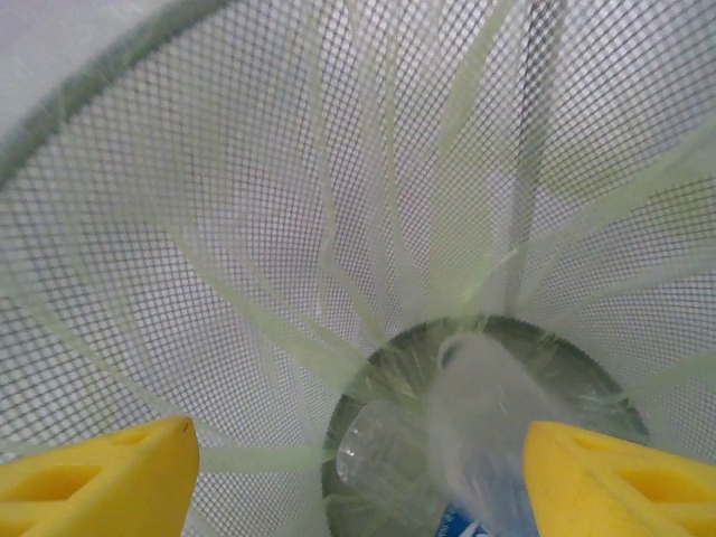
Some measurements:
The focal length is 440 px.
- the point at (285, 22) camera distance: 14.8 cm
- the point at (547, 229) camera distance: 22.3 cm
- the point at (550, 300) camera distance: 27.5 cm
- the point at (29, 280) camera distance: 14.2 cm
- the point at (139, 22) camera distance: 13.4 cm
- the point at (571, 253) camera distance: 22.6 cm
